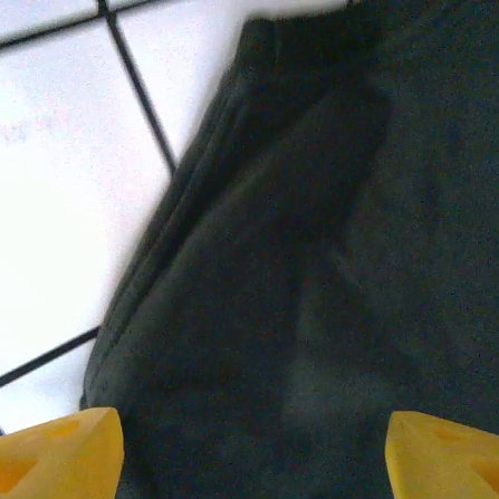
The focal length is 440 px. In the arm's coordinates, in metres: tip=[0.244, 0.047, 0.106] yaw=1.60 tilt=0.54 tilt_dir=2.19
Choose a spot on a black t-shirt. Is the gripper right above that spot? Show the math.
Black t-shirt: pixel (429, 223)
Spot straight below the gripper: (154, 326)
Error right in the image: about 0.134 m
Error up in the image: about 0.036 m
Image right, in the arm's axes = (cos(yaw), sin(yaw)) = (cos(1.60), sin(1.60)) = (-0.029, 1.000)
Image up, in the arm's axes = (-sin(yaw), cos(yaw)) = (-1.000, -0.029)
Move = error right * image right + error up * image up = 0.134 * (-0.029, 1.000) + 0.036 * (-1.000, -0.029) = (-0.040, 0.133) m
Goal = tip + move = (0.244, 0.047) + (-0.040, 0.133) = (0.204, 0.180) m
Length of the move = sqrt((-0.040)^2 + 0.133^2) = 0.139 m
Lined up (within 0.02 m)? 0.139 >= 0.02, so no
